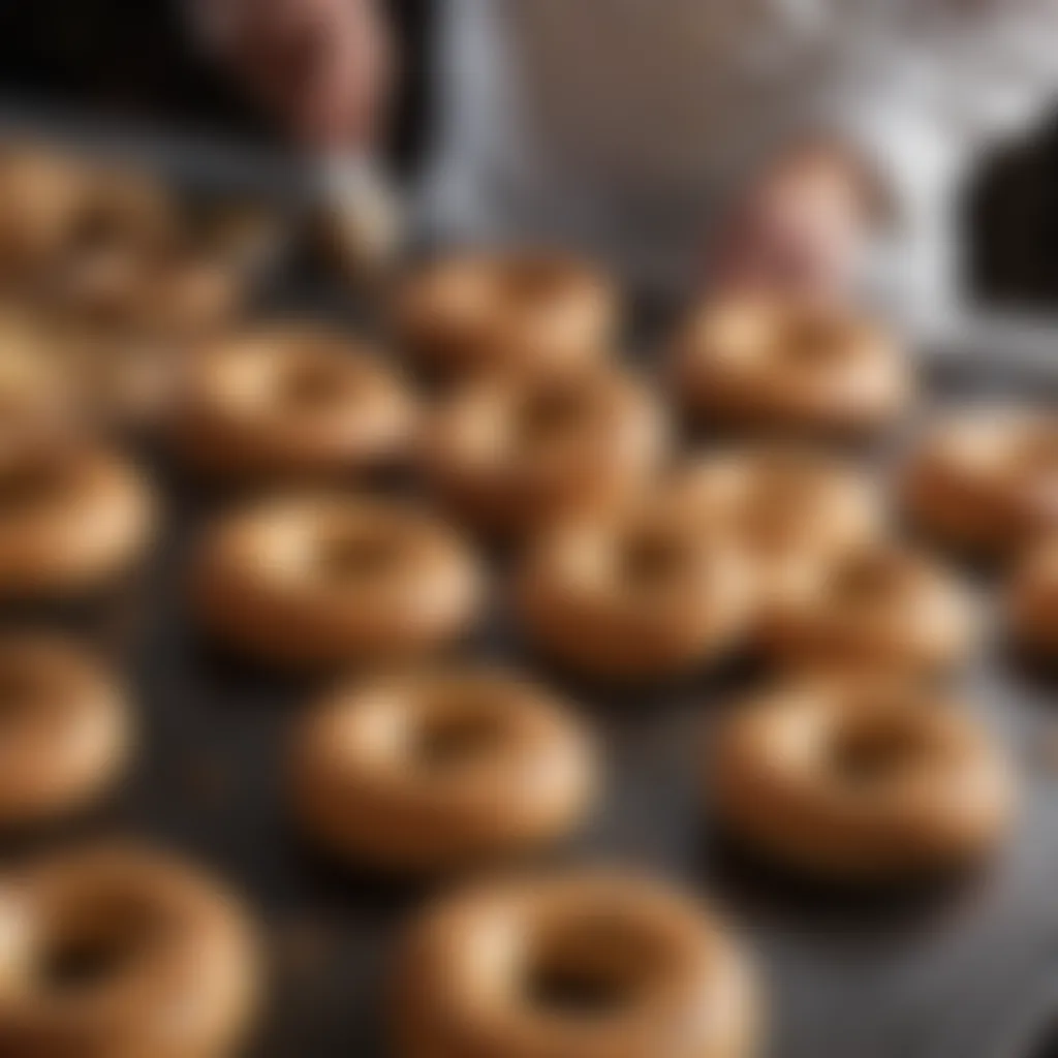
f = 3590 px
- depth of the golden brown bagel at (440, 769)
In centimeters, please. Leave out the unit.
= 116.9
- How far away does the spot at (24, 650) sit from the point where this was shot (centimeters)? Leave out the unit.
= 121.1
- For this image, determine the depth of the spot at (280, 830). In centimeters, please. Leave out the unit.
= 115.5
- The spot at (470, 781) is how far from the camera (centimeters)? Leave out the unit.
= 115.2
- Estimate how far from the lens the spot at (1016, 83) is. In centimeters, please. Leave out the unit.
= 144.7
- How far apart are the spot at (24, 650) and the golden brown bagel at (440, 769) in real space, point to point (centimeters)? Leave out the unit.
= 15.2
